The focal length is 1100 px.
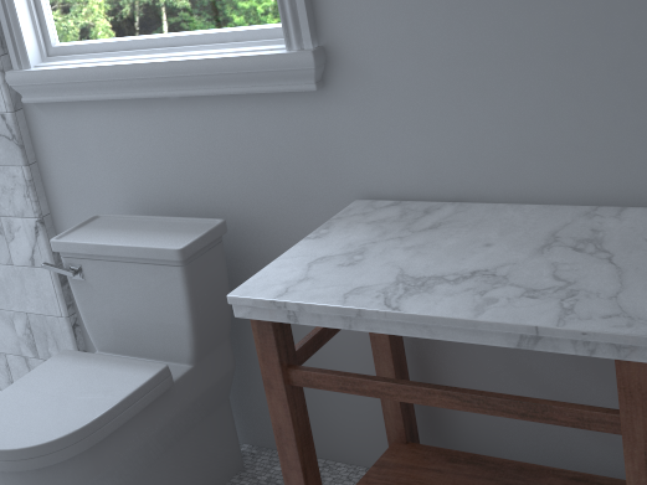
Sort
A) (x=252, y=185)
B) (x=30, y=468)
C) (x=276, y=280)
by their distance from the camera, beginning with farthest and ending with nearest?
1. (x=252, y=185)
2. (x=30, y=468)
3. (x=276, y=280)

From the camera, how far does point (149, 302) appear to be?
2.72 meters

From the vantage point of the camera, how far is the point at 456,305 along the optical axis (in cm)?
196

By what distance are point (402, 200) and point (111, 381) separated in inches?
31.9

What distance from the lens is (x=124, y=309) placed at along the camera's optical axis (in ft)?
9.13

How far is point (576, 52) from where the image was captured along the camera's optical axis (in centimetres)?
221

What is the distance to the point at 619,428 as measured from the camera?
1.89 m

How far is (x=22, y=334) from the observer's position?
556cm

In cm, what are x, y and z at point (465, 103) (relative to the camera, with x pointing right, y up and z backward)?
(30, 30, -237)

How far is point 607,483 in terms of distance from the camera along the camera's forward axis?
243 cm

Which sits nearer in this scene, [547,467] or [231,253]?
[547,467]

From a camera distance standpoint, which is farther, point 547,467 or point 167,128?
point 167,128

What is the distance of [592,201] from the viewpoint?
2316 mm

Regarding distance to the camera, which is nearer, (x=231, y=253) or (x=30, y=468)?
(x=30, y=468)

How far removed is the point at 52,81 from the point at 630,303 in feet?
5.55

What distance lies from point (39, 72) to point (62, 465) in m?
1.10

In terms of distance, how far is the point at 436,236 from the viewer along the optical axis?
2292 millimetres

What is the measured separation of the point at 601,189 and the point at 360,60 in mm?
585

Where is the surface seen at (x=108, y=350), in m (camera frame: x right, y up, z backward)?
(-0.57, -0.29, -2.88)

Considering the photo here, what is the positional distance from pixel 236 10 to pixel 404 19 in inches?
483

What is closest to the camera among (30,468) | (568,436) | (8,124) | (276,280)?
(276,280)

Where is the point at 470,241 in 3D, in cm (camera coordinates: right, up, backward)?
(29, 0, -224)

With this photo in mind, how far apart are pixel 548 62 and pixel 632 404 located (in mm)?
741
